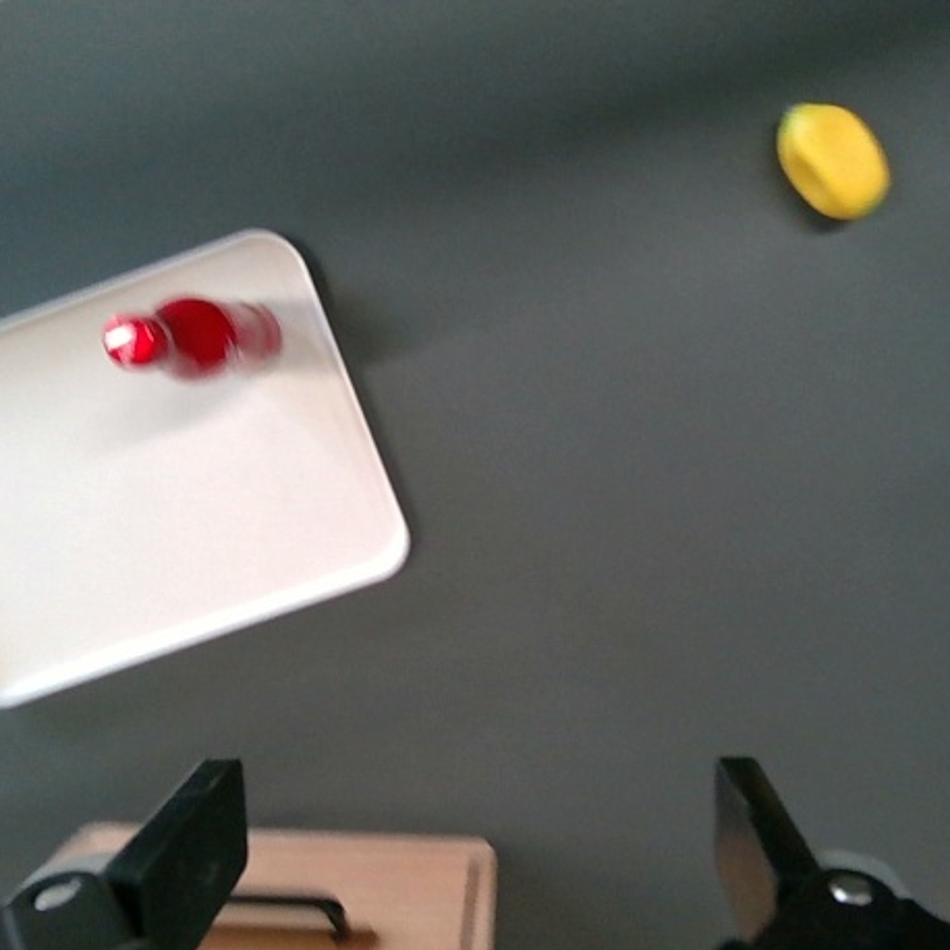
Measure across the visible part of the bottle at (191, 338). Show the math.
Real span ≈ 4.4 cm
Edges: (181, 297), (201, 376)
Span in the image = √((201 - 181)² + (376 - 297)²) = 81 px
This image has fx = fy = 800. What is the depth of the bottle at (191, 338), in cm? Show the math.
Distance from the camera = focal length · real span / span in the image = 800 · 4.4 / 81 = 43.5 cm
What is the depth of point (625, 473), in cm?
60.3
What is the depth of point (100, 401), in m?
0.580
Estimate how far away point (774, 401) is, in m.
0.597
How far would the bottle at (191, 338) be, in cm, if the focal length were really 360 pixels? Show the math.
Distance from the camera = focal length · real span / span in the image = 360 · 4.4 / 81 = 19.6 cm
